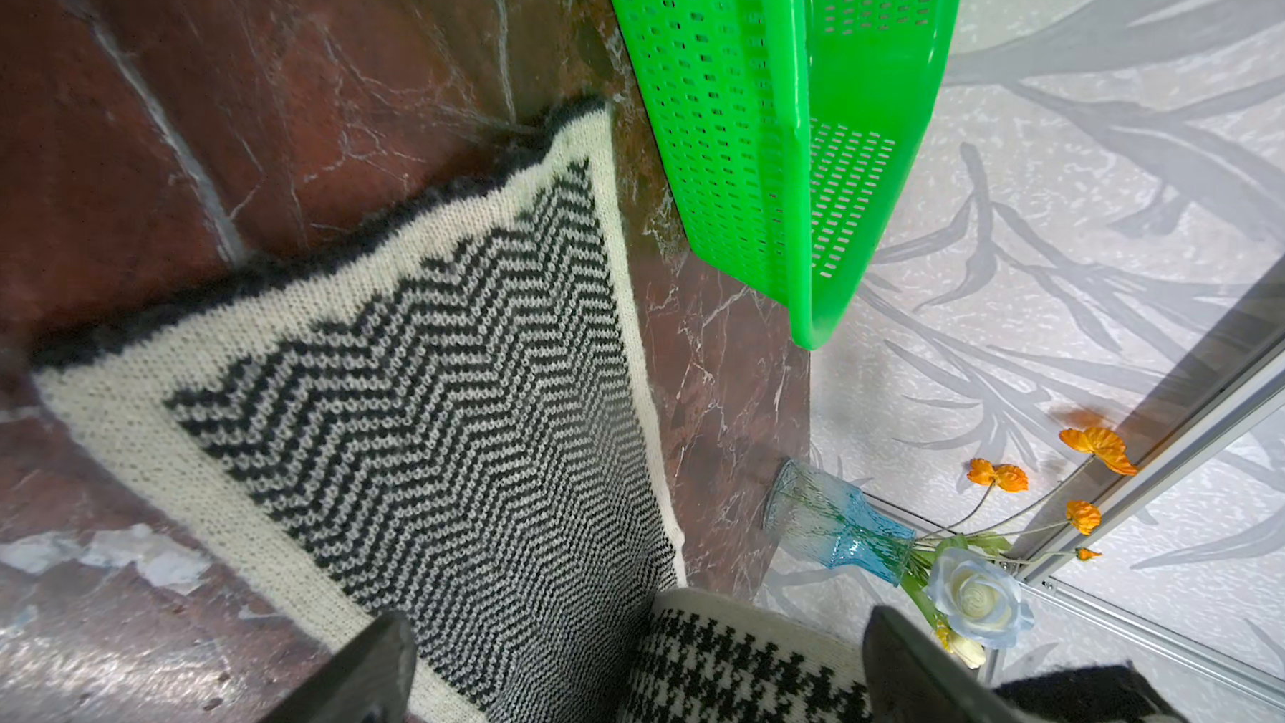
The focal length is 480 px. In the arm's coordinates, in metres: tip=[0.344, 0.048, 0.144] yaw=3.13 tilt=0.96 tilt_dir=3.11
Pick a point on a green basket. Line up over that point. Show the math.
Green basket: at (786, 35)
Where the gripper would land: (324, 413)
Gap right in the image ≈ 0.114 m
Gap up in the image ≈ 0.102 m
Image right, in the arm's axes = (cos(yaw), sin(yaw)) = (cos(3.13), sin(3.13)) = (-1.000, 0.012)
Image up, in the arm's axes = (-sin(yaw), cos(yaw)) = (-0.012, -1.000)
Move = gap right × image right + gap up × image up = 0.114 × (-1.000, 0.012) + 0.102 × (-0.012, -1.000) = (-0.115, -0.101) m
New position = tip + move = (0.344, 0.048) + (-0.115, -0.101) = (0.229, -0.053) m
Distance to move = √((-0.115)² + (-0.101)²) = 0.153 m
Lined up before the move (within 0.02 m)? 0.153 ≥ 0.02, so no
